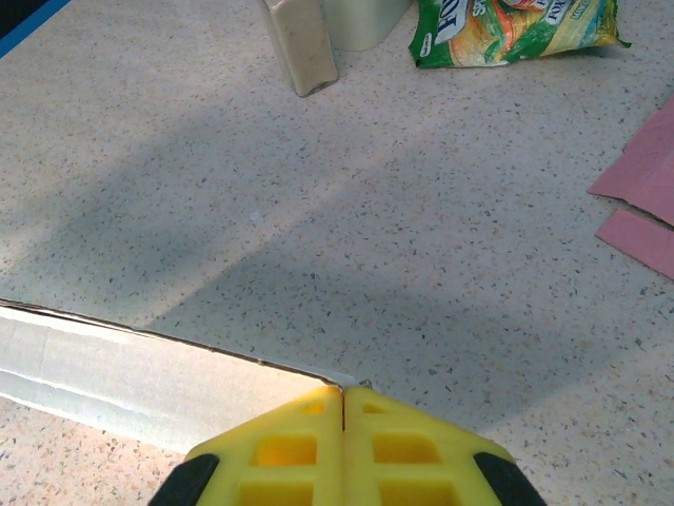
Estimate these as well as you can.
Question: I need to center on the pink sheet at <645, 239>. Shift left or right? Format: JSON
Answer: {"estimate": "right"}

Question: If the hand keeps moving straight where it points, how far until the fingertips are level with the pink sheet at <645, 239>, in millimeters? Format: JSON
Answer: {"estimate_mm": 153}

